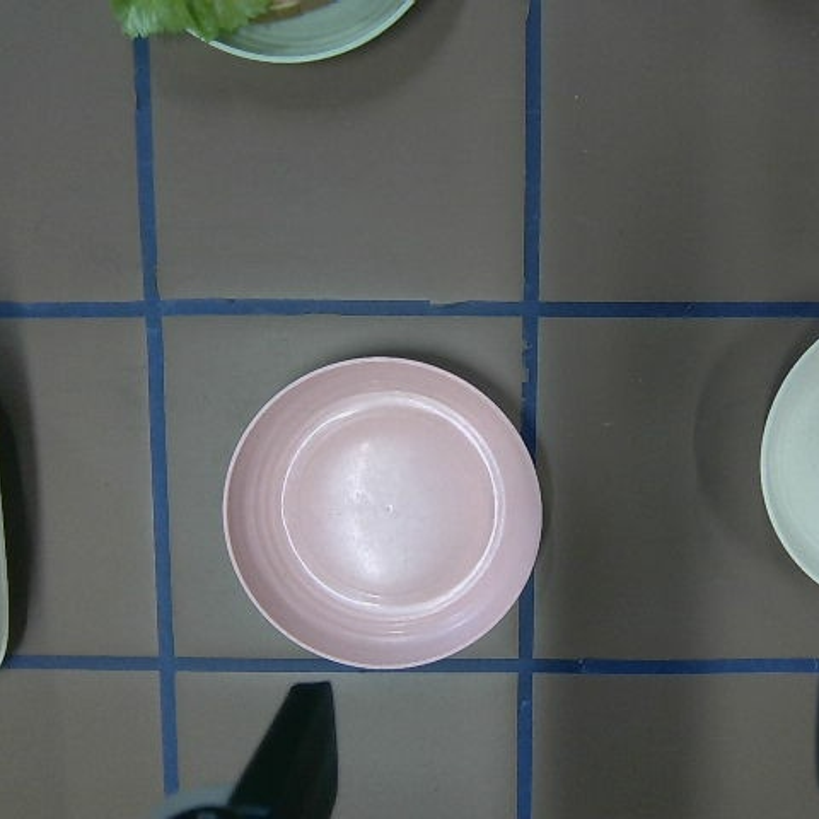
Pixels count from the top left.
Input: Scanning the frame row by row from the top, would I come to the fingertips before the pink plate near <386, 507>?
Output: Nope.
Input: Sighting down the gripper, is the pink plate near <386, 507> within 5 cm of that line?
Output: nope
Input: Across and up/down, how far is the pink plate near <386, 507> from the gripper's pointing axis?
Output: Shift 9.7 cm left and 4.7 cm down.
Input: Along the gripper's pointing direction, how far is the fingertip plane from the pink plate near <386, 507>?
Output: That'd be 36.3 cm.
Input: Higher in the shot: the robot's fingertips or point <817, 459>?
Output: In the shot, point <817, 459> appears higher than the robot's fingertips.
